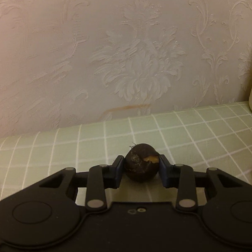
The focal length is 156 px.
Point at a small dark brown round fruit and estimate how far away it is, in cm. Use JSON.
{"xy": [141, 162], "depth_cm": 13.8}
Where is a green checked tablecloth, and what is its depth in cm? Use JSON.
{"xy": [187, 131], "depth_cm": 22.0}
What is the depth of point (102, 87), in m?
0.224
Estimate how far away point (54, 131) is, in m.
0.218
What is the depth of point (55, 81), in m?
0.198
